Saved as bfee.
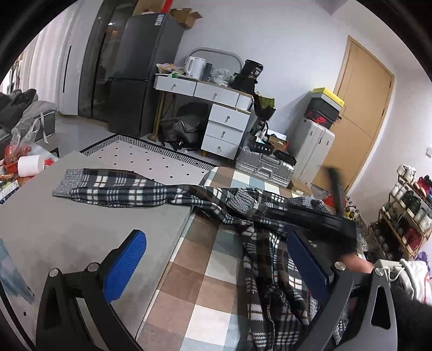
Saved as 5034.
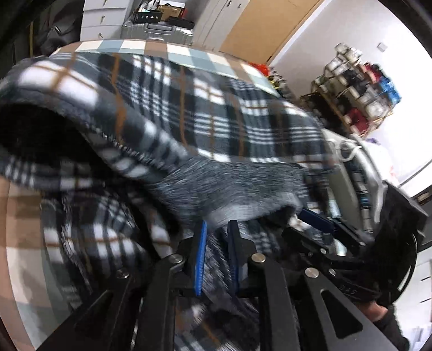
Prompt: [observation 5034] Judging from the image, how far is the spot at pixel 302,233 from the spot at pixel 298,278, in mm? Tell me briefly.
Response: Close to 130 mm.

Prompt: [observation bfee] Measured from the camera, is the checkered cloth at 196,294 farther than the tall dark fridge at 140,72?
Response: no

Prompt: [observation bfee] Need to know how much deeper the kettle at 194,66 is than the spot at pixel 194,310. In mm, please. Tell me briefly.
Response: By about 974 mm.

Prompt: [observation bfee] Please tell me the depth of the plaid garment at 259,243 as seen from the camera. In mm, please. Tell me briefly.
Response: Depth: 328 mm.

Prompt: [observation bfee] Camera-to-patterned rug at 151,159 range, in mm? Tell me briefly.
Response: Looks like 1305 mm.

